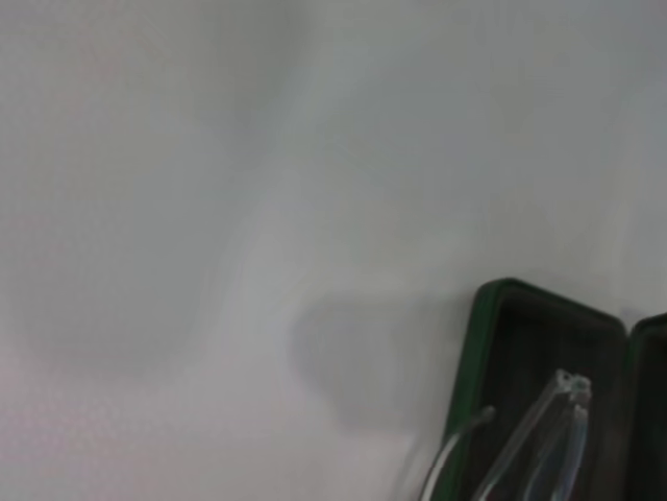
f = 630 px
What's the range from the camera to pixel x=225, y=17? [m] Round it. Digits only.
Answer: 0.23
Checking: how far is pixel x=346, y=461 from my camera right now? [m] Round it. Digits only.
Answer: 0.22
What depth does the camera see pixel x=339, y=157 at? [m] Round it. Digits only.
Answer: 0.24
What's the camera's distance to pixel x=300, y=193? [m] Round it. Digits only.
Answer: 0.23
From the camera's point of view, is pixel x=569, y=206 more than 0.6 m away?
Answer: No
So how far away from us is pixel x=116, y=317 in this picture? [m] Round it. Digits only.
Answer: 0.20
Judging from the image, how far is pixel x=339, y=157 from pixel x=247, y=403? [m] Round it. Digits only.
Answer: 0.09
